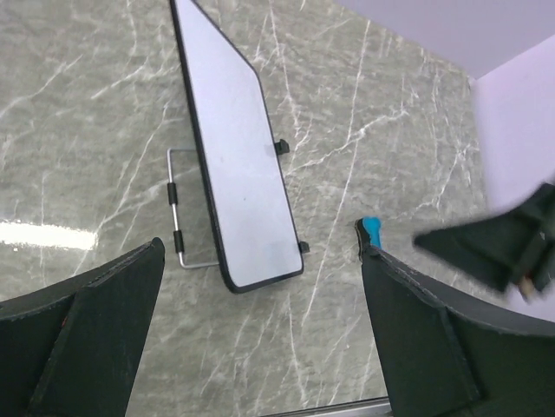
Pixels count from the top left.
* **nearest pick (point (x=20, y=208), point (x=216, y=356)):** point (x=20, y=208)
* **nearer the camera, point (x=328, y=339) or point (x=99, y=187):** point (x=99, y=187)
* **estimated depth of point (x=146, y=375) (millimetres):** 361
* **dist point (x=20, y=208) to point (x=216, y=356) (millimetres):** 264
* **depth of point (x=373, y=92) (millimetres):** 653
